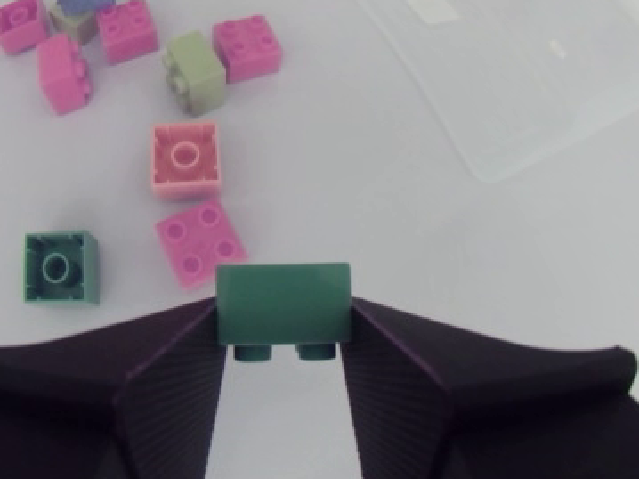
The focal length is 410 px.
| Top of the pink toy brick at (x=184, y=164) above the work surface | 0.9 inches. |
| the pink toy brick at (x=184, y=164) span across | 1.2 inches. |
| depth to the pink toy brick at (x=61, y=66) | 6.9 inches. |
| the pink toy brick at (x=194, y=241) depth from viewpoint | 6.6 inches. |
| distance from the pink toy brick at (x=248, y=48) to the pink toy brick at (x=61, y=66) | 3.9 inches. |
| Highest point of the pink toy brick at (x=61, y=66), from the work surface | 1.2 inches. |
